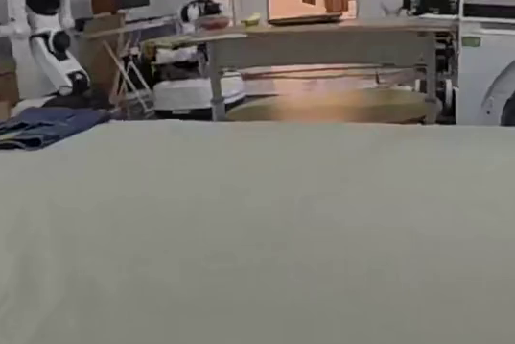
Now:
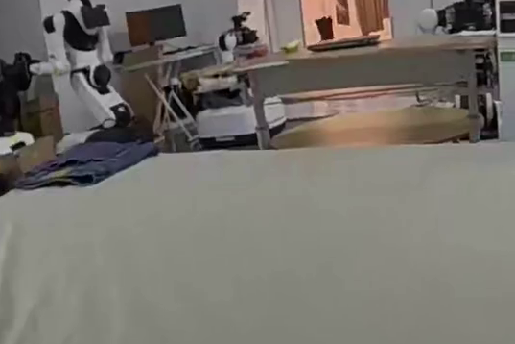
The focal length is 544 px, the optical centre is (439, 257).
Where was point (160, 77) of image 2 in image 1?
[120, 46]
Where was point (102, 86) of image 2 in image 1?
[60, 52]
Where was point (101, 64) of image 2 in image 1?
[61, 30]
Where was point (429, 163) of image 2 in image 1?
[382, 142]
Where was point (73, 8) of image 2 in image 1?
out of view
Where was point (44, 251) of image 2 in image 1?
out of view
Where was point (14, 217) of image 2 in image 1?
out of view
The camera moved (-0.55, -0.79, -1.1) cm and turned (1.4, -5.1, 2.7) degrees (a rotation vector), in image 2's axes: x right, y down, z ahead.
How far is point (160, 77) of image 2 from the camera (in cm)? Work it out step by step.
Match in image 1: (120, 46)
Lens distortion: too large to triangulate
Estimated depth ≈ 414.1 cm
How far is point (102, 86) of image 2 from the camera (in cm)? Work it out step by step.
Match in image 1: (60, 52)
Lens distortion: too large to triangulate
Estimated depth ≈ 326.7 cm
